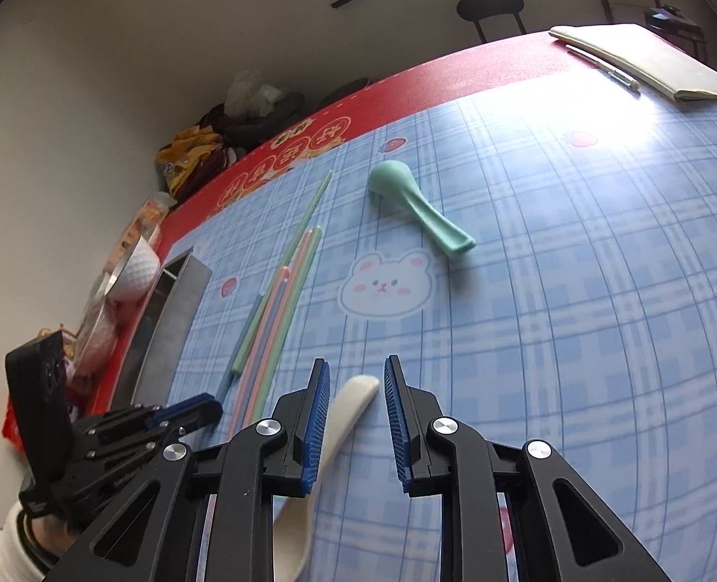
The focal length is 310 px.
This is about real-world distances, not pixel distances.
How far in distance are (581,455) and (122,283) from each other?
643 millimetres

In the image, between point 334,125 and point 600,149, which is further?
point 334,125

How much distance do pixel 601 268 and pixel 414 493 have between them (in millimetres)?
137

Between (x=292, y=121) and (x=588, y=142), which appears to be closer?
(x=588, y=142)

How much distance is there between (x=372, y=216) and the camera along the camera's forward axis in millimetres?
237

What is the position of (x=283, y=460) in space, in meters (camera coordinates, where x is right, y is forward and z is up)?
(-0.019, 0.067, -0.042)

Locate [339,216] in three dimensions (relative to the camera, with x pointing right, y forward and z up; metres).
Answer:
(-0.017, 0.262, 0.065)

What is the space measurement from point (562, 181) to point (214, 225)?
466mm

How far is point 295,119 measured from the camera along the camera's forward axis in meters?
1.047

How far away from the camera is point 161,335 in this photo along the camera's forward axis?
0.887ft

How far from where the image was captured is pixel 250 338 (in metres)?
0.237

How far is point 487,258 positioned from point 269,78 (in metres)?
1.290

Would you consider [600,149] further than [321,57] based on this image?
No

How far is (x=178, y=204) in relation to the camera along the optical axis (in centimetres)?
82.0

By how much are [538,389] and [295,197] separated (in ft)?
0.996

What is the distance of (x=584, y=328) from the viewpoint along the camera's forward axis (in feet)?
0.371

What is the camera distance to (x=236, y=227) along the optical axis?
1.261ft

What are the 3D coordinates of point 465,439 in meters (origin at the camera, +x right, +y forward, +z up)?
(0.029, 0.072, -0.040)

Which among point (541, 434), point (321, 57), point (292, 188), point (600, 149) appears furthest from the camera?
point (321, 57)

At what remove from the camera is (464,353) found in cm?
14.1

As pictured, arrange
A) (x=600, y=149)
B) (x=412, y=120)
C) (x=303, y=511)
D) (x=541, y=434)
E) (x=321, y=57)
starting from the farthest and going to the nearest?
(x=321, y=57) > (x=412, y=120) > (x=600, y=149) > (x=303, y=511) > (x=541, y=434)

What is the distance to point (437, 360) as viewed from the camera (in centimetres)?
14.7

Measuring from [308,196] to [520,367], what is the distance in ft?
0.876
